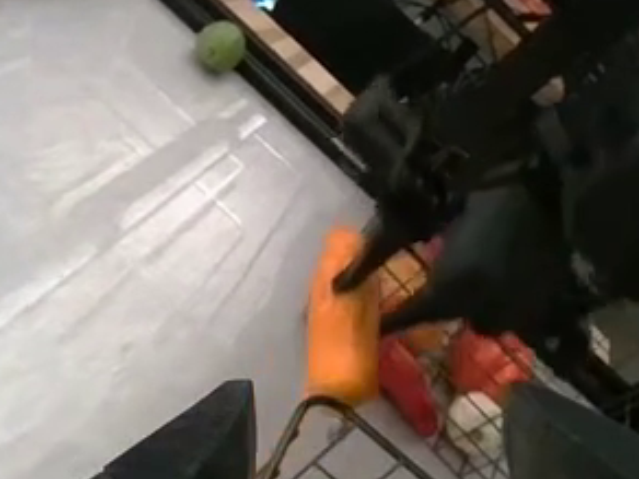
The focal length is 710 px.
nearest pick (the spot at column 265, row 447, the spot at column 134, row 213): the spot at column 265, row 447
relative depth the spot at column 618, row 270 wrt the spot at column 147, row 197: -269 mm
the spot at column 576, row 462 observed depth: 79 mm
